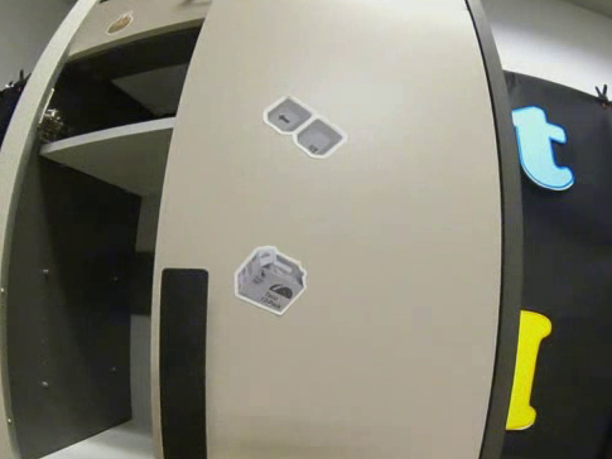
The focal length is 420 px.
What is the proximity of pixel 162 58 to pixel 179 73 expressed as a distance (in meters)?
0.054

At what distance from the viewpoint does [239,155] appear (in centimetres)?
28.1

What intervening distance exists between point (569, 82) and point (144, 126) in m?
1.172

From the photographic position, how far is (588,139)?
35.13 inches

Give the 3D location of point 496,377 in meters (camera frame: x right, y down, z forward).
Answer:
(0.139, 0.114, 0.249)

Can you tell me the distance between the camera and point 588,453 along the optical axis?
0.685 meters

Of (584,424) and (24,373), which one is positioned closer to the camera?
(24,373)

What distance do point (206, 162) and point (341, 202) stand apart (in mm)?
100

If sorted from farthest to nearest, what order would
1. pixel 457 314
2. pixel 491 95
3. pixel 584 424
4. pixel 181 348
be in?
pixel 584 424
pixel 491 95
pixel 457 314
pixel 181 348

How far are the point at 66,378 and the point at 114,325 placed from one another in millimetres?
143

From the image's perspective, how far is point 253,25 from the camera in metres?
0.310

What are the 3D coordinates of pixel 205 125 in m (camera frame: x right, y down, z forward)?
(-0.073, -0.091, 0.287)

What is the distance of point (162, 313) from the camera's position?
0.224m

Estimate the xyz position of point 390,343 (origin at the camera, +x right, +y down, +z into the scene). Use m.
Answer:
(0.057, 0.084, 0.253)

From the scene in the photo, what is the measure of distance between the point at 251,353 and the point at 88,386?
399 mm

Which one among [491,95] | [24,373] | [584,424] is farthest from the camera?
[584,424]

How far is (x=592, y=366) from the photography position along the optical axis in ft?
2.448

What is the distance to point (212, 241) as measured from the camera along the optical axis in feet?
0.878

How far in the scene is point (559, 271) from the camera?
2.662ft

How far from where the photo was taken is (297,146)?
0.926ft

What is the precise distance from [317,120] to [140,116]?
0.488 meters

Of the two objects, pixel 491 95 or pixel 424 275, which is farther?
pixel 491 95

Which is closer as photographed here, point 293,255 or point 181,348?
point 181,348
